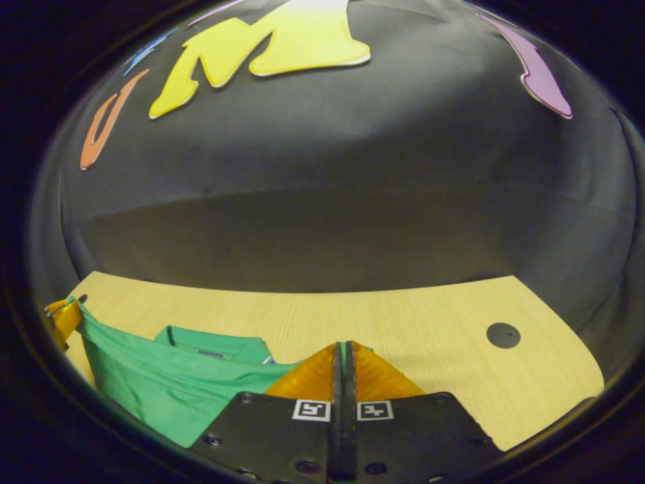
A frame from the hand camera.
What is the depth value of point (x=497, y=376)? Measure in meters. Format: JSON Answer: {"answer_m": 0.125}
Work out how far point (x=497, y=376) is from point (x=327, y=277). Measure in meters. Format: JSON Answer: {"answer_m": 0.271}
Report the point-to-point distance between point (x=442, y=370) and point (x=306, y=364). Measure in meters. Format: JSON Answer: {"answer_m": 0.161}
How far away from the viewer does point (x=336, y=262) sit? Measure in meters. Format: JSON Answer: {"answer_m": 0.284}
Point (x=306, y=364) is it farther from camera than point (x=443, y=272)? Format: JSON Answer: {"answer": false}
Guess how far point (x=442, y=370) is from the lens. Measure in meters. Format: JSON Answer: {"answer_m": 0.160}
